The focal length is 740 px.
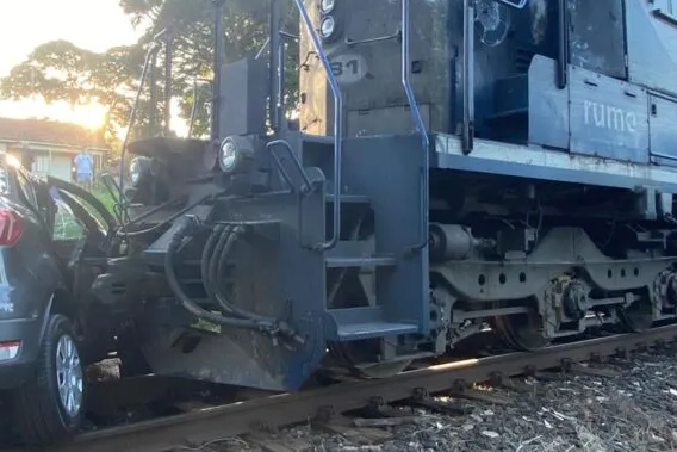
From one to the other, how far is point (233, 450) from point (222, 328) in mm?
692

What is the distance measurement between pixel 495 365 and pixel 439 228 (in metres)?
1.85

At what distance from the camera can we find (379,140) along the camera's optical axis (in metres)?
4.72

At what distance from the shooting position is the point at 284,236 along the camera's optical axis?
4289mm

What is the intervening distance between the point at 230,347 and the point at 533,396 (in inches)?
101

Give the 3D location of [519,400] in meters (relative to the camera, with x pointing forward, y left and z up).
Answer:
(5.66, -1.33, -1.29)

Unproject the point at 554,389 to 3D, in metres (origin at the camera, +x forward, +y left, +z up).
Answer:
(6.11, -1.72, -1.30)

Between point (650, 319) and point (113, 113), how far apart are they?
583 inches

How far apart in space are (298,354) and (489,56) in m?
3.07

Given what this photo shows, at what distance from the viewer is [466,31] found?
5.09 m

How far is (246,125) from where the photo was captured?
4543 millimetres

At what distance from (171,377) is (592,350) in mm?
4236

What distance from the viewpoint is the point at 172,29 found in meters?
5.50

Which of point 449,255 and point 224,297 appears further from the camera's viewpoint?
point 449,255

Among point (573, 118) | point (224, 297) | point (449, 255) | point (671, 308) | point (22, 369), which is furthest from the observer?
point (671, 308)

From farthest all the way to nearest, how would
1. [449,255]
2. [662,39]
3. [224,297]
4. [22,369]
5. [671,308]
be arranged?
[671,308] > [662,39] > [449,255] > [224,297] > [22,369]

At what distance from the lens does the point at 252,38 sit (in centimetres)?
828

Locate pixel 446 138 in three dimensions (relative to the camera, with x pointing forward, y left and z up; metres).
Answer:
(4.77, -0.69, 0.56)

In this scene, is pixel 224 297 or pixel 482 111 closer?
pixel 224 297

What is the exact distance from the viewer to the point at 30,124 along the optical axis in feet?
116

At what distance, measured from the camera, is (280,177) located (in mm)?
4404

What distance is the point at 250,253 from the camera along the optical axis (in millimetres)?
4425

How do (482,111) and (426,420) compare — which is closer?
(426,420)
